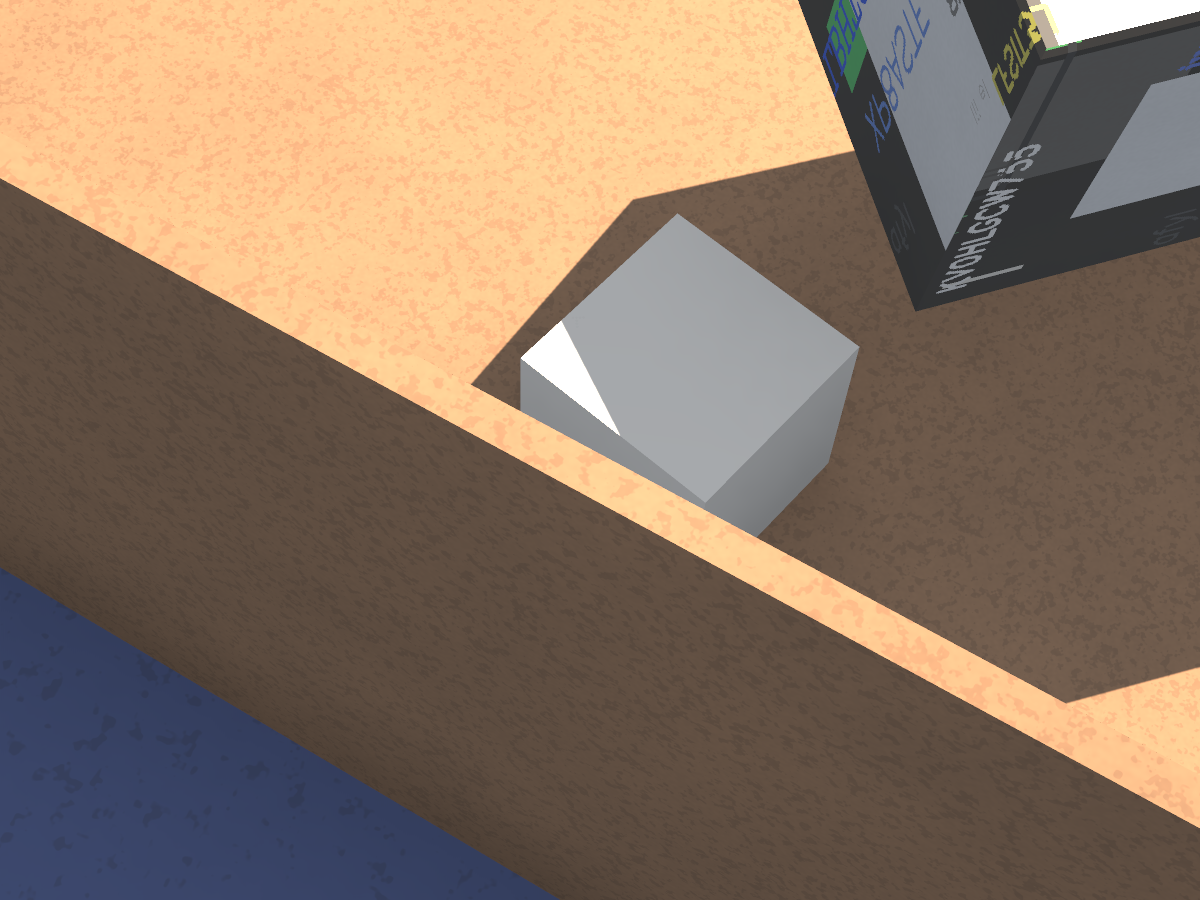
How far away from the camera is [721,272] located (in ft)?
0.998

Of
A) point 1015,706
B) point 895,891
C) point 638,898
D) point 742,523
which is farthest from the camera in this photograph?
point 742,523

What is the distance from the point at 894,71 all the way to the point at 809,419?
5.0 cm

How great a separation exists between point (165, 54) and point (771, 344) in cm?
13.0

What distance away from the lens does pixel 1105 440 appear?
1.090ft

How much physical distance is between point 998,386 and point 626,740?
0.415ft

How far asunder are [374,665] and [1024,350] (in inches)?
5.20

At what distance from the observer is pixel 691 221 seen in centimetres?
35.0

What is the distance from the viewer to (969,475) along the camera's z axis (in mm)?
328

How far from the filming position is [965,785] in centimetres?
19.6

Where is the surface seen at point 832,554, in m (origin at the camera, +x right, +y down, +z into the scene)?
(0.035, 0.016, 0.321)

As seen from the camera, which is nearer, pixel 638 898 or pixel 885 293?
pixel 638 898

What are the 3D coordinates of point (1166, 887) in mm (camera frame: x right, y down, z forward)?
(51, 39, 190)

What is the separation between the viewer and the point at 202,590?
0.898 ft

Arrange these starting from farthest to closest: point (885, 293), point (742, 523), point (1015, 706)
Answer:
point (885, 293), point (742, 523), point (1015, 706)

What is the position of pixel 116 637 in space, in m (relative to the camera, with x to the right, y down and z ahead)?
(-0.072, 0.028, 0.313)

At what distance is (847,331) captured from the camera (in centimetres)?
34.1

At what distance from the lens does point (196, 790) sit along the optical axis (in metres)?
0.302

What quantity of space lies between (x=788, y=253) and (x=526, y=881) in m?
0.114

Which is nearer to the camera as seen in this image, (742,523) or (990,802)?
(990,802)

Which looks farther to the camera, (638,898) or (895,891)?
(638,898)

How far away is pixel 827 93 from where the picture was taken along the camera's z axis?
364mm

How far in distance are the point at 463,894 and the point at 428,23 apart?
15.5 centimetres
